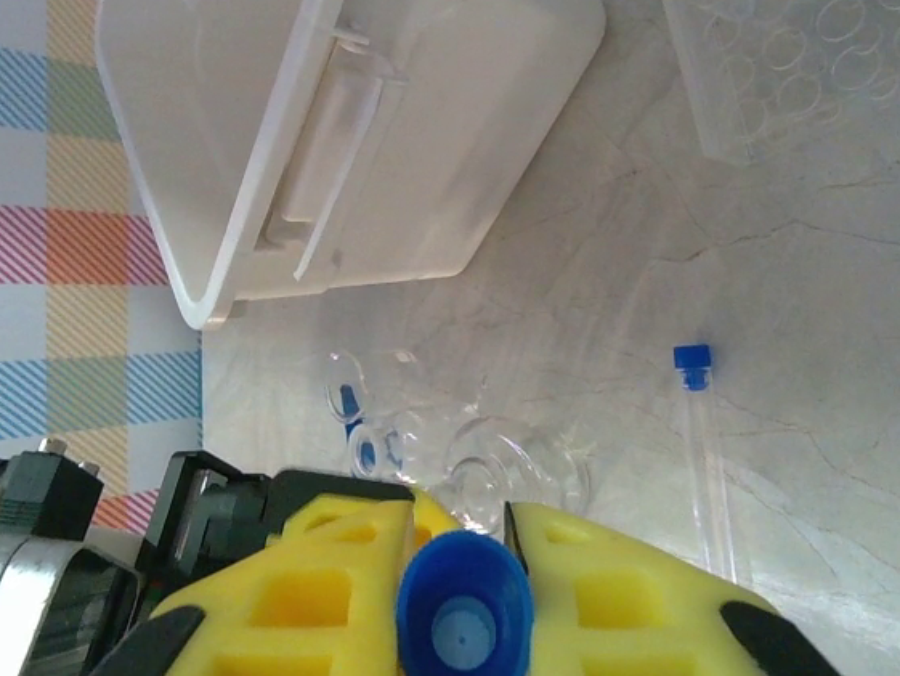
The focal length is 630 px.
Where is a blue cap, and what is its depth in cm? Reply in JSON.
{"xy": [466, 594], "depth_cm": 6.8}
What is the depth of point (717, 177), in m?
0.283
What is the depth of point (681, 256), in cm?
29.7
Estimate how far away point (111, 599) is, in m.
0.145
